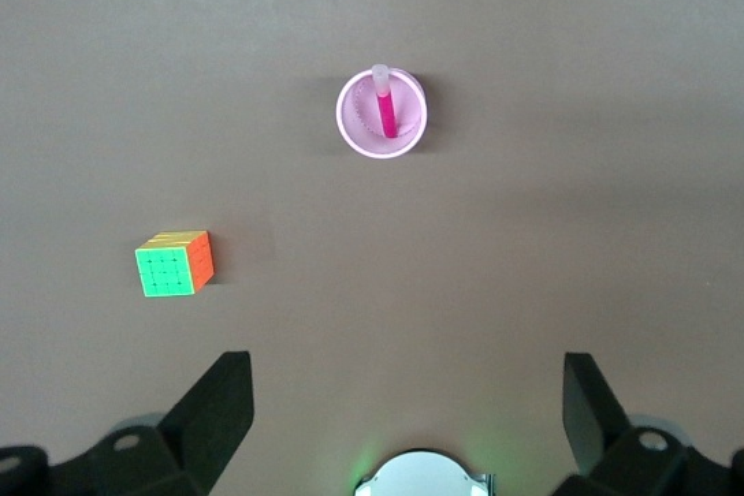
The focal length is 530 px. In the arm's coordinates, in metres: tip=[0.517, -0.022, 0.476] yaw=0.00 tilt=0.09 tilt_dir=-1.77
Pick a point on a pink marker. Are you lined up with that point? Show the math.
Pink marker: pixel (386, 105)
Spot straight below the gripper: (440, 164)
Error right in the image ≈ -0.053 m
Error up in the image ≈ 0.074 m
Image right, in the arm's axes = (cos(yaw), sin(yaw)) = (cos(0.00), sin(0.00)) = (1.000, 0.000)
Image up, in the arm's axes = (-sin(yaw), cos(yaw)) = (0.000, 1.000)
Move = error right × image right + error up × image up = -0.053 × (1.000, 0.000) + 0.074 × (0.000, 1.000) = (-0.053, 0.074) m
New position = tip + move = (0.517, -0.022) + (-0.053, 0.074) = (0.464, 0.052) m
Length of the move = √((-0.053)² + 0.074²) = 0.091 m
Lined up (within 0.02 m)? 0.091 ≥ 0.02, so no
